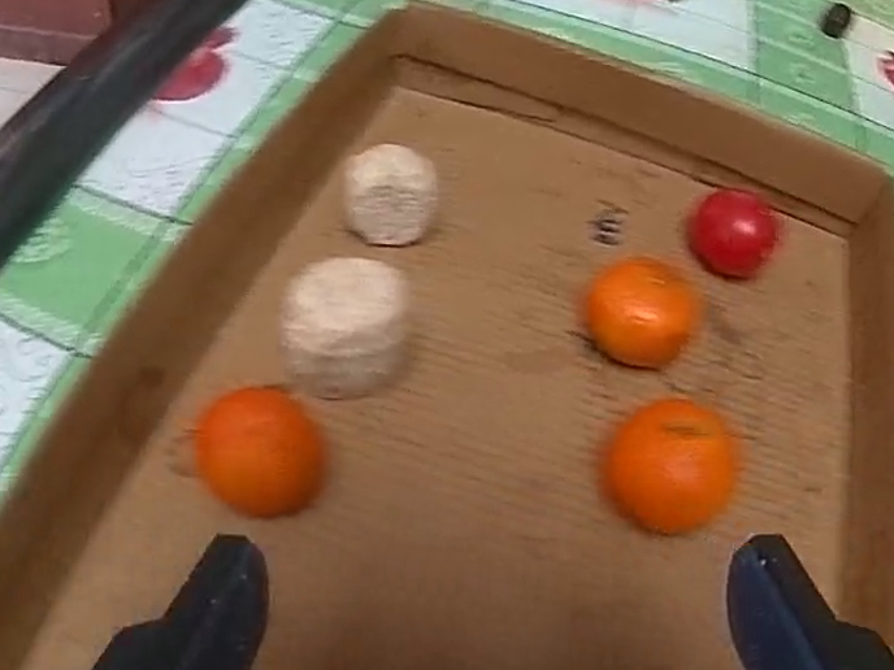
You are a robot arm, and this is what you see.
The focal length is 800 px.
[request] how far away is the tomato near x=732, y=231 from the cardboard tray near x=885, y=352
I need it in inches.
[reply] 2.5 inches
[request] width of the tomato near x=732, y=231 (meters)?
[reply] 0.030 meters
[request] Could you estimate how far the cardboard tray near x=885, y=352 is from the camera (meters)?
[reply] 0.235 meters
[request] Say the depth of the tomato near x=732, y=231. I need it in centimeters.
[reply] 25.2 centimeters
